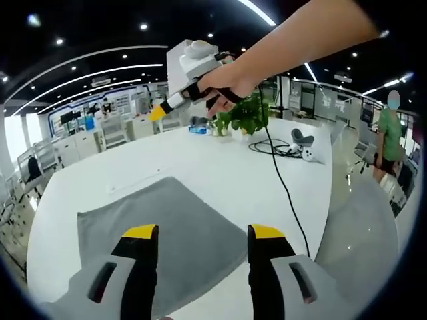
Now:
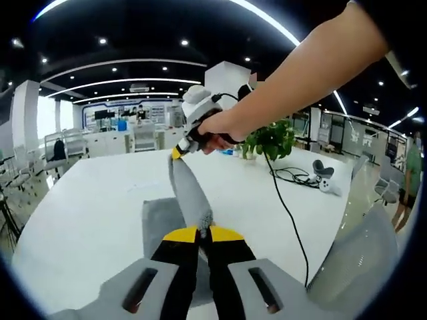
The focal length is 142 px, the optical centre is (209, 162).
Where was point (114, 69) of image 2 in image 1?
[73, 68]
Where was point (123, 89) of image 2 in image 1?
[85, 86]
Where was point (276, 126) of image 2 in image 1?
[250, 99]
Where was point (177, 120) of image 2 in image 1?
[144, 106]
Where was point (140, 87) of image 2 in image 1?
[102, 80]
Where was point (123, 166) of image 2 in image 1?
[98, 168]
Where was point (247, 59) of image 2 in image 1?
[210, 35]
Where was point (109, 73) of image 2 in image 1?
[69, 73]
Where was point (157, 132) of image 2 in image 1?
[125, 122]
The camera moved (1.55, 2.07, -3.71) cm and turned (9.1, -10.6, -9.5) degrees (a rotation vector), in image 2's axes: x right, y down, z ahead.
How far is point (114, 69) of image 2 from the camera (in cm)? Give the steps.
In image 1: (73, 68)
Lens distortion: too large to triangulate
Estimated depth ≈ 310.5 cm
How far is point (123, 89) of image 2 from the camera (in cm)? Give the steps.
In image 1: (85, 86)
Lens distortion: too large to triangulate
Estimated depth ≈ 501.5 cm
